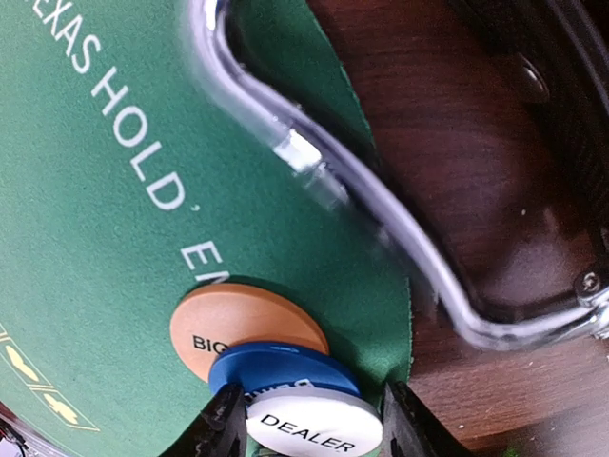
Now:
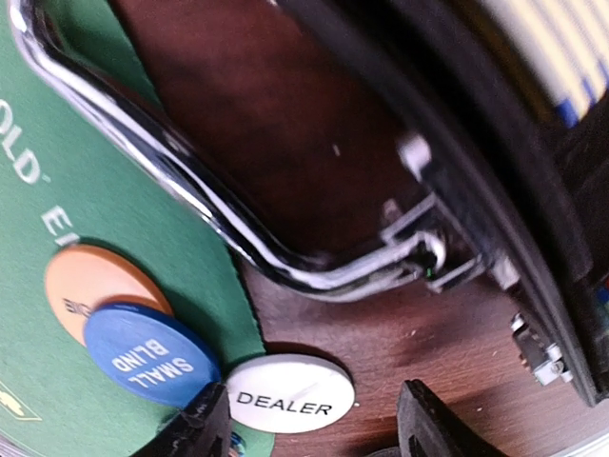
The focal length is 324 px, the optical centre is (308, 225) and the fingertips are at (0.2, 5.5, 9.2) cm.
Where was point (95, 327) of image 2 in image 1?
[228, 366]
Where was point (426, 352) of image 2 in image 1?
[526, 378]
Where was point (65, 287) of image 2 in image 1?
[198, 323]
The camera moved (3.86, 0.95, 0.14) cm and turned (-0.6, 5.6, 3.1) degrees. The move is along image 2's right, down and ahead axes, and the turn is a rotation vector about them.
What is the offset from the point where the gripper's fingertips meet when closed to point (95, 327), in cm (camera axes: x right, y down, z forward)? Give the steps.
Same point in image 1: (228, 366)
Lens distortion: too large to triangulate
Depth: about 8.3 cm
Right of the camera: about -6.7 cm
Down from the camera: about 3.2 cm
Offset = (right, down, depth) - fingertips = (-6.7, 3.2, 8.3) - (0.2, 5.5, 9.2) = (-6.9, -2.3, -0.9) cm
Between the fingers? no
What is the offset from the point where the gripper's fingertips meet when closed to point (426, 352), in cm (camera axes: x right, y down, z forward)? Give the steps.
Same point in image 1: (526, 378)
Lens distortion: too large to triangulate
Depth: about 9.7 cm
Right of the camera: about 3.9 cm
Down from the camera: about 4.2 cm
Offset = (right, down, depth) - fingertips = (3.9, 4.2, 9.7) - (0.2, 5.5, 9.2) = (3.7, -1.3, 0.5) cm
Between the fingers? maybe
